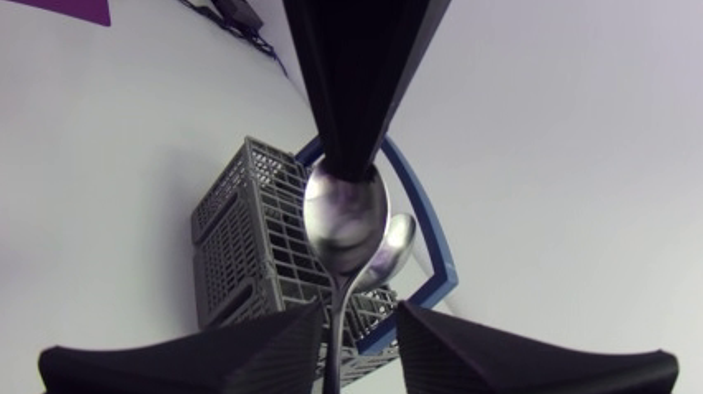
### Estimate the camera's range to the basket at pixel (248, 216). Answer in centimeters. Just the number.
30.5

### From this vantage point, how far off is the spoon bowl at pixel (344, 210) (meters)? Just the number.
0.119

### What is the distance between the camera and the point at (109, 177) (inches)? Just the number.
13.3

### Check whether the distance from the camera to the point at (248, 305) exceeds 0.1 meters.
Yes

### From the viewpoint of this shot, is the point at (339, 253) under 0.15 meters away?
Yes

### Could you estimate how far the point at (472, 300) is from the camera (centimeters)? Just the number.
74.4

